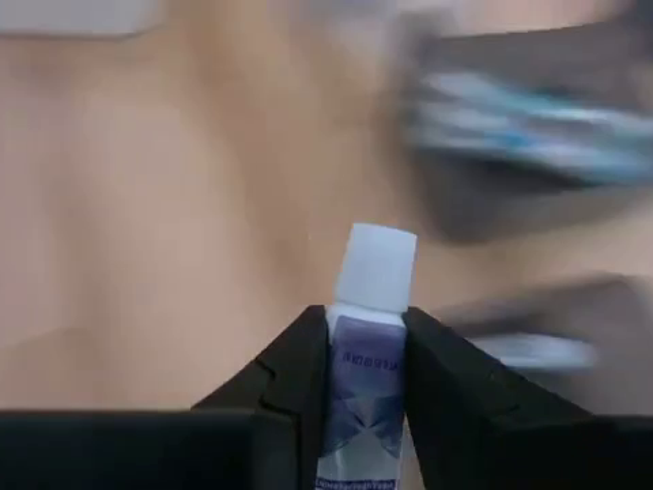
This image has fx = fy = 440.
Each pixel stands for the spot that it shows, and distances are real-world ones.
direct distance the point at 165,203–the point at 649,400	31.7 centimetres.
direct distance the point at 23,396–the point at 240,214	15.7 centimetres.
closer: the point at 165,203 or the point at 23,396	The point at 23,396.
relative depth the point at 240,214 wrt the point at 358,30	-6.2 centimetres.
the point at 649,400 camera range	25.5 centimetres.
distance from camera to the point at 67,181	28.6 centimetres.
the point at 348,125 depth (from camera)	31.3 centimetres.
